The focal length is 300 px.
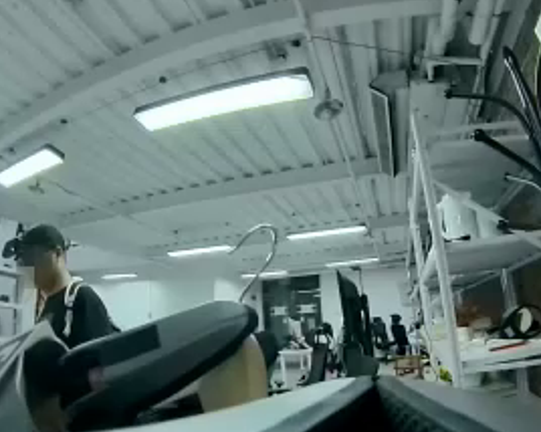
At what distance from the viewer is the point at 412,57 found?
182.8cm

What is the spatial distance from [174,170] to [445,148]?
310.2cm

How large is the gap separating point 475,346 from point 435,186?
2.260 ft

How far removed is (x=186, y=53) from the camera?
1.81 metres

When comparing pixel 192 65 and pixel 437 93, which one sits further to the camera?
pixel 192 65

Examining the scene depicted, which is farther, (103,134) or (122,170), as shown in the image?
(122,170)

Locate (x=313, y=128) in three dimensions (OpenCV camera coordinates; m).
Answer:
(0.371, -0.811, 2.765)

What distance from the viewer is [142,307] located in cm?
559.9

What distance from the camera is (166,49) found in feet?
6.08

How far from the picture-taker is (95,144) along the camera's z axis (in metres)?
3.07

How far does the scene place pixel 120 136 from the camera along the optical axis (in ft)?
9.71

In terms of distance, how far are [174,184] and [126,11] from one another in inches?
93.82

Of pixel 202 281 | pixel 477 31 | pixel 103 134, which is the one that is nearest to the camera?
pixel 477 31

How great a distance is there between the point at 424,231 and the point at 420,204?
46.7 centimetres

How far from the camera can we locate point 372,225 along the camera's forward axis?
375.4 centimetres

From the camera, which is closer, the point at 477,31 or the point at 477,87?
the point at 477,31

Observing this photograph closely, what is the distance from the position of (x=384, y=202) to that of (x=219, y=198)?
2046 millimetres

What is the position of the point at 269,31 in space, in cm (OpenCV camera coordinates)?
(-5.5, -101.3, 159.9)

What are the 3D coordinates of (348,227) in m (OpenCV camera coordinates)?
(0.998, 0.143, 3.899)

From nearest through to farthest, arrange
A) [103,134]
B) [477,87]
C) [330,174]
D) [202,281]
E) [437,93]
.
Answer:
[477,87]
[437,93]
[103,134]
[330,174]
[202,281]

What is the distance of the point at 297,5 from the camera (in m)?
1.39

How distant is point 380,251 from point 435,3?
10.998 feet

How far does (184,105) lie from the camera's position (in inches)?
78.76
